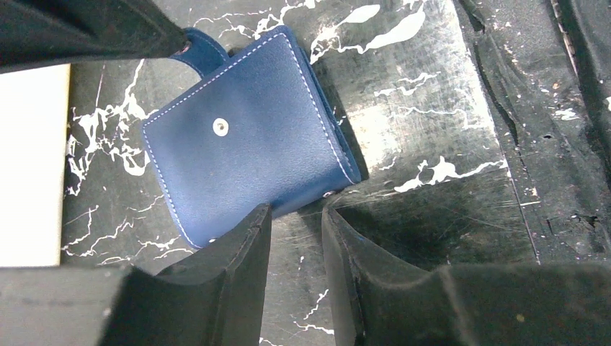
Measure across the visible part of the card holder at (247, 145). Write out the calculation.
True size ≈ 9.4 cm
Edge pixels: (202, 32), (274, 216)
Size in pixels = √((274 − 202)² + (216 − 32)²) = 198 px
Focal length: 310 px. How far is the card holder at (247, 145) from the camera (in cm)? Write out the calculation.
Depth = focal length × true size ÷ size in pixels = 310 × 9.4 ÷ 198 = 14.7 cm
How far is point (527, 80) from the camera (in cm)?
12.8
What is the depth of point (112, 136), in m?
0.218
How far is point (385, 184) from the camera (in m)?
0.144
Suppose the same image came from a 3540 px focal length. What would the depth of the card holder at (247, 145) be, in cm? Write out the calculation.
Depth = focal length × true size ÷ size in pixels = 3540 × 9.4 ÷ 198 = 168.1 cm
